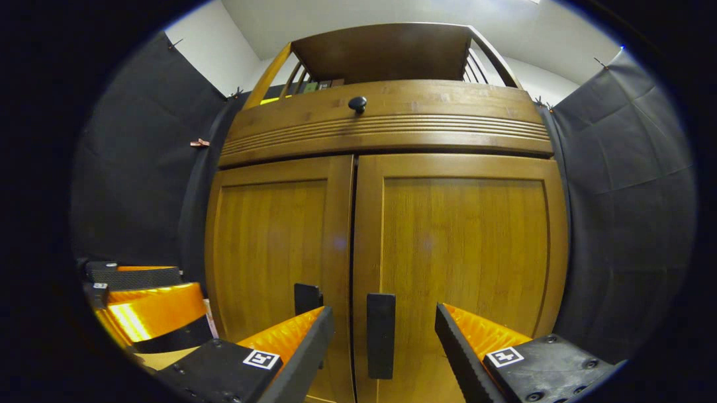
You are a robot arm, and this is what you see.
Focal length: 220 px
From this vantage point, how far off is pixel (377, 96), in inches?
11.7
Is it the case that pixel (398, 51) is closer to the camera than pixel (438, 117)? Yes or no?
no
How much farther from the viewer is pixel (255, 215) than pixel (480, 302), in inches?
4.0
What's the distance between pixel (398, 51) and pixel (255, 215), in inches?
27.9
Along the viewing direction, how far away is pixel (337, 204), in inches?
10.3
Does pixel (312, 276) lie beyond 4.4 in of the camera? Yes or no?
yes
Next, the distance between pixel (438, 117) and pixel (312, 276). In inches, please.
11.6
